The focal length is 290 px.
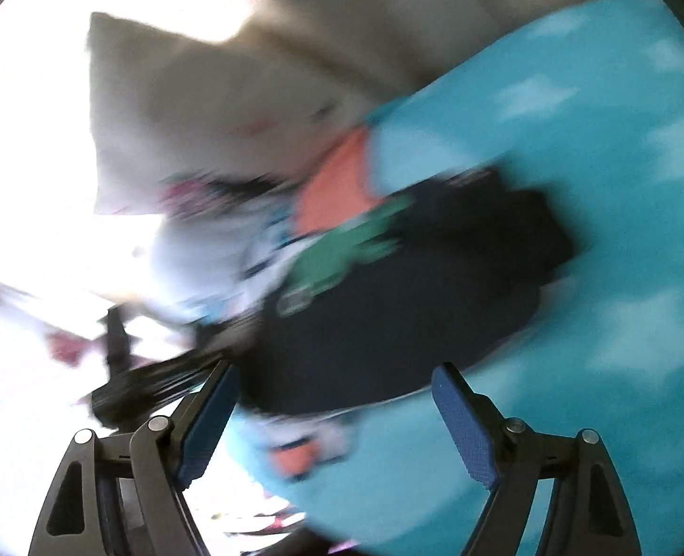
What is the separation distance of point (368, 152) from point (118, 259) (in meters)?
0.63

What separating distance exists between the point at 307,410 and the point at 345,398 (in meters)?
0.05

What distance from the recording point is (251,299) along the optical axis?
416 millimetres

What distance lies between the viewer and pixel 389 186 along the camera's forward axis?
0.24m

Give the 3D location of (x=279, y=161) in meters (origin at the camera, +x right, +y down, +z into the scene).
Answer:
(-0.073, -0.138, 0.318)

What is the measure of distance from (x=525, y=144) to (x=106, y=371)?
14.29 inches

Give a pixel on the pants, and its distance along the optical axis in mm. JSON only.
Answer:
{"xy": [385, 318], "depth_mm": 191}

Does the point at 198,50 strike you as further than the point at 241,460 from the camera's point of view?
No

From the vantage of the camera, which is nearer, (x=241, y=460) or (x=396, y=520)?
(x=396, y=520)

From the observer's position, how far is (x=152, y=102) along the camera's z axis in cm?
19.4

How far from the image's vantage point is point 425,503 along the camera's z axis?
0.12 metres

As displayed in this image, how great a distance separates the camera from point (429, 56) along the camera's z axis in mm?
246

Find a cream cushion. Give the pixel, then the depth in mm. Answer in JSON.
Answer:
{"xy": [187, 115], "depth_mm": 220}

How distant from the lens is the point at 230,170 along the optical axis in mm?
306

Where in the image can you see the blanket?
(598, 195)

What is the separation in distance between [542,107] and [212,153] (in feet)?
1.01

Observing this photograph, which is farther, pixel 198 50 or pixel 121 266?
pixel 121 266

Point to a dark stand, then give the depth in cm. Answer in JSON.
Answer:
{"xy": [116, 337], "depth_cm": 20.5}

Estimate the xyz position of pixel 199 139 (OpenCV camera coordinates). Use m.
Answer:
(-0.147, -0.145, 0.251)

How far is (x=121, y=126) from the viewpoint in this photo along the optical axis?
20.9 cm

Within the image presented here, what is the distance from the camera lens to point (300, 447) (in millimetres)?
224
